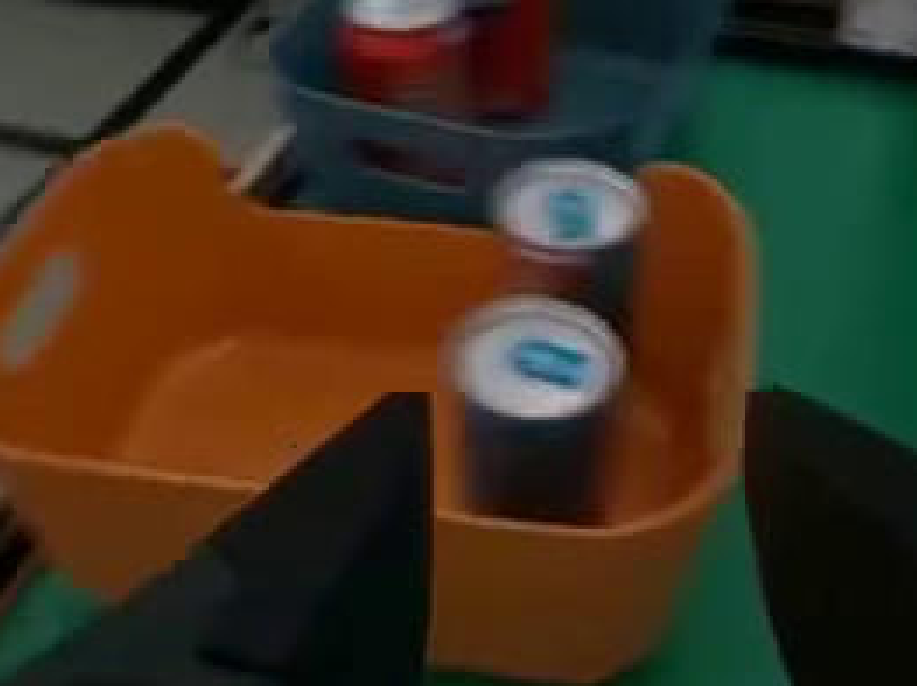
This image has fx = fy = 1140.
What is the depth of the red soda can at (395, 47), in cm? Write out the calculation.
Physical size ≈ 5.8 cm
Edge pixels: (341, 47), (463, 47)
Apparent size = 463 − 341 = 122 px
Distance from the camera = focal length × physical size / apparent size = 1140 × 5.8 / 122 = 54.2 cm
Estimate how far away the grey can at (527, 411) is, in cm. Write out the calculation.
Physical size ≈ 4.3 cm
Edge pixels: (463, 411), (607, 411)
Apparent size = 607 − 463 = 144 px
Distance from the camera = focal length × physical size / apparent size = 1140 × 4.3 / 144 = 34.0 cm
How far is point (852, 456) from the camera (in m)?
0.09
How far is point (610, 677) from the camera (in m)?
0.41
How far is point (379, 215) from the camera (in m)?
0.53
